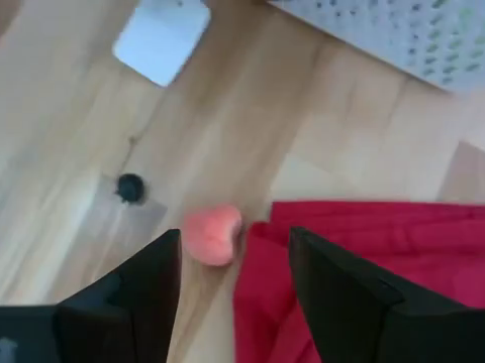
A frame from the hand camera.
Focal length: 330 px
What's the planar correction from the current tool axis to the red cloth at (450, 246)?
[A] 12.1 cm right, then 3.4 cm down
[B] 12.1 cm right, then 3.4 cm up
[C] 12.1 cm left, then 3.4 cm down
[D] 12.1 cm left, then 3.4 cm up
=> A
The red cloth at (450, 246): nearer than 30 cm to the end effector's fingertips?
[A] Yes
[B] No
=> A
